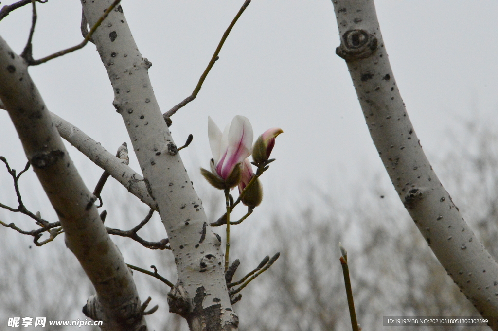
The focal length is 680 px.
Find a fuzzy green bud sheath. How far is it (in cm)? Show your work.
Position in the image: (265, 145)
Edges: (255, 162), (275, 127)
Apparent size = sqrt((275 - 255)^2 + (162 - 127)^2) = 40 px
True size ≈ 4.1 cm
Distance = focal length * true size / apparent size = 680 * 4.1 / 40 = 69.7 cm
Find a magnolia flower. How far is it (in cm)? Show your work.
Position in the image: (228, 151)
Edges: (219, 188), (238, 115)
Apparent size = sqrt((238 - 219)^2 + (188 - 115)^2) = 75 px
True size ≈ 8.1 cm
Distance = focal length * true size / apparent size = 680 * 8.1 / 75 = 73.4 cm
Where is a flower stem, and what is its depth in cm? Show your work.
Position in the image: (227, 228)
Edges: (225, 271), (227, 188)
Apparent size = sqrt((227 - 225)^2 + (271 - 188)^2) = 83 px
True size ≈ 8.8 cm
Distance = focal length * true size / apparent size = 680 * 8.8 / 83 = 72.1 cm
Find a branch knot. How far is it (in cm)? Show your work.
Position in the image: (356, 45)
Edges: (335, 50), (377, 40)
Apparent size = sqrt((377 - 335)^2 + (50 - 40)^2) = 43 px
True size ≈ 4.3 cm
Distance = focal length * true size / apparent size = 680 * 4.3 / 43 = 68.0 cm
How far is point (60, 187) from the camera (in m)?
0.552
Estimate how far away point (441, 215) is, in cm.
70.4
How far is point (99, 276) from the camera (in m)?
0.614
